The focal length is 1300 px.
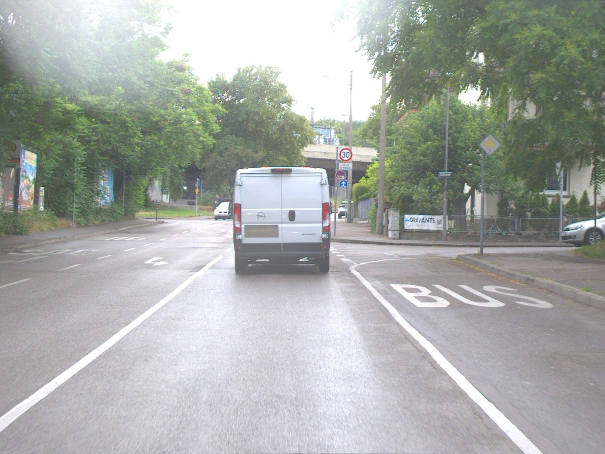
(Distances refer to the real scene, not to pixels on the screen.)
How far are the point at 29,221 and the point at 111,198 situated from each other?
69.9 ft

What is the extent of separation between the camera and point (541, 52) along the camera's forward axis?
27.8m

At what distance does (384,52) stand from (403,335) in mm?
19279

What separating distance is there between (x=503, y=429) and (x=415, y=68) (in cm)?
2578

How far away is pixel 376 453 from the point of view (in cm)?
802

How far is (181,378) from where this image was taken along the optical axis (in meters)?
11.2

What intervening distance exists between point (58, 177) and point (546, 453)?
5305cm

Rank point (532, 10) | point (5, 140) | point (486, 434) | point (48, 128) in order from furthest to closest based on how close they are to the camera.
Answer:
point (48, 128)
point (5, 140)
point (532, 10)
point (486, 434)

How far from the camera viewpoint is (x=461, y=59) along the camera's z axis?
32754mm

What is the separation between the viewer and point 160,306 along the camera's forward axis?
61.3 ft

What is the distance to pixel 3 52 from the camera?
33123 mm

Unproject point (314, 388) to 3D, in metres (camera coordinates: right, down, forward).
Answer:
(0.10, 1.31, 10.60)

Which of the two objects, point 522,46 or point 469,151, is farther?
point 469,151

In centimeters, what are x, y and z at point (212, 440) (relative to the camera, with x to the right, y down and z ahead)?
(-59, 138, 842)

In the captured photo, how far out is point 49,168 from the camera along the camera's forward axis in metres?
55.0

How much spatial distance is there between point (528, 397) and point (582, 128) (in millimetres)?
18662

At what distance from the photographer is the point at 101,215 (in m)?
65.6

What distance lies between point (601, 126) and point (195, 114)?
150ft

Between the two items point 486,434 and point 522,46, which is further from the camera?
point 522,46

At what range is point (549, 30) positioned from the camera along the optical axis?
90.3 ft

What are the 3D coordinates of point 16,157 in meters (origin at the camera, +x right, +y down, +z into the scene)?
(-9.43, -2.28, 42.92)

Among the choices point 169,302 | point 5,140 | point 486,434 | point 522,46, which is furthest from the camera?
point 5,140

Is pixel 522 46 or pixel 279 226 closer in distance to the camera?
pixel 279 226
